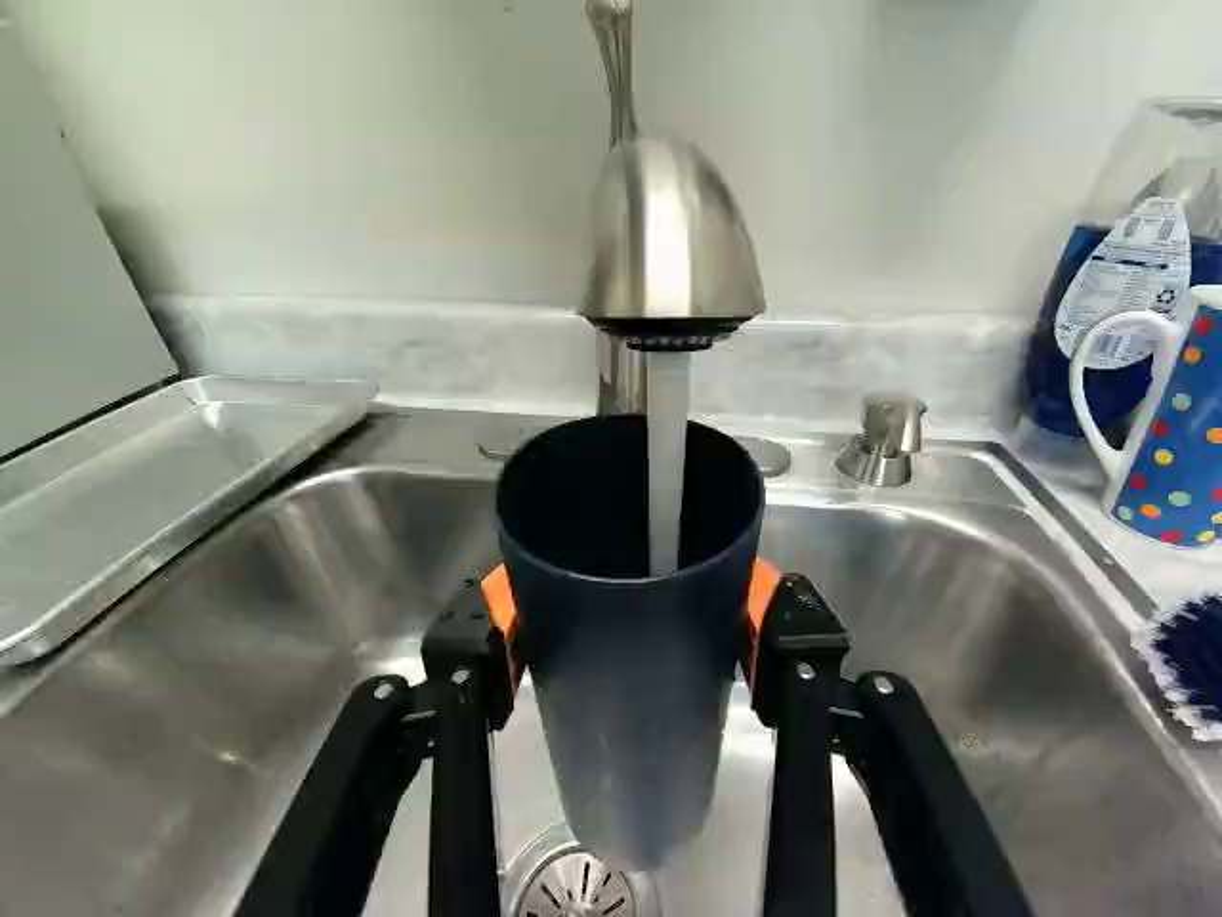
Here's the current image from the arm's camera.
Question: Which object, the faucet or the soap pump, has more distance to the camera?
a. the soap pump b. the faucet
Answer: a

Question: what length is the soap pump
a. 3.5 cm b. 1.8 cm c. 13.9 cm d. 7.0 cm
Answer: d

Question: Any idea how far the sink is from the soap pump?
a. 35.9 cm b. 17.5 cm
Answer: b

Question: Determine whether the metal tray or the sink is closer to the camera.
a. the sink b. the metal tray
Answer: a

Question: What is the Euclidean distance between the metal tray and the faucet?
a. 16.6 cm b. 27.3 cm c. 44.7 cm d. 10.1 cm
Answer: c

